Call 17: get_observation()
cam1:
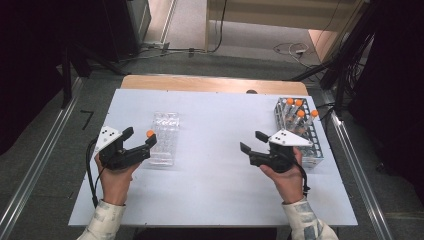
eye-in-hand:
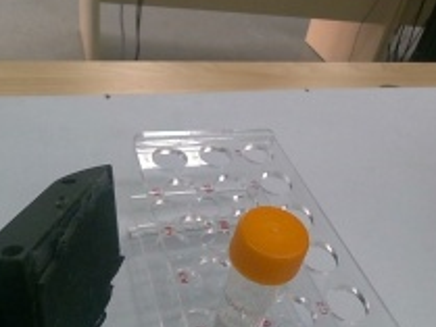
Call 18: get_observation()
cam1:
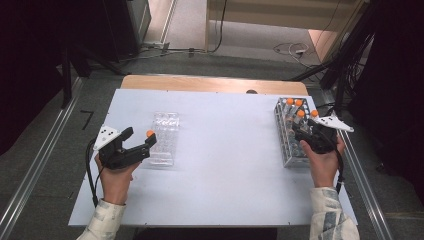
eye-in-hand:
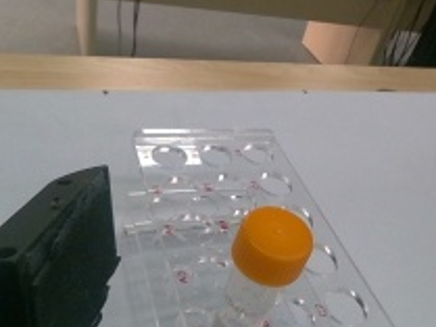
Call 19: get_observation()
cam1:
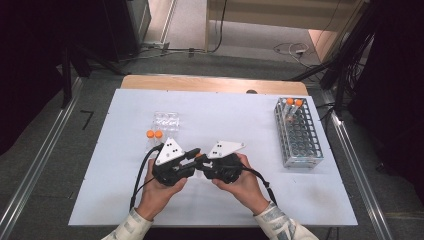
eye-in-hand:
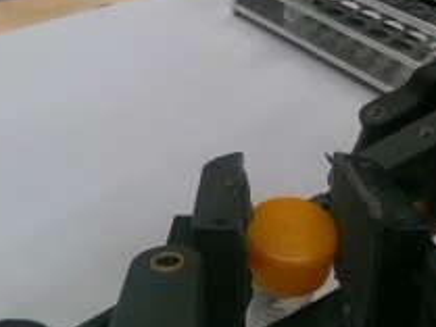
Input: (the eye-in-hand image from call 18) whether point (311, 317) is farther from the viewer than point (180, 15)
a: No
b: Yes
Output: a
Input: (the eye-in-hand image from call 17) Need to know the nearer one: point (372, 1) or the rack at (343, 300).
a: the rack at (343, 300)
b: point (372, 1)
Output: a
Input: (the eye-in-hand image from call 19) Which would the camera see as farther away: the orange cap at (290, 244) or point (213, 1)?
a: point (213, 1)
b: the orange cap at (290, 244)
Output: a
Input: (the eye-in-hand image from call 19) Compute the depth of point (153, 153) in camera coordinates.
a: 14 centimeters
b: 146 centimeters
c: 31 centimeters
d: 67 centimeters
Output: c
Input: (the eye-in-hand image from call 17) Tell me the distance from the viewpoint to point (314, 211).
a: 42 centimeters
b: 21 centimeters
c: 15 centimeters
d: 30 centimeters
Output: b
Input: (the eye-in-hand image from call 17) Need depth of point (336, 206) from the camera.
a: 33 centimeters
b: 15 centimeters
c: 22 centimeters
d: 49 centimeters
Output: a
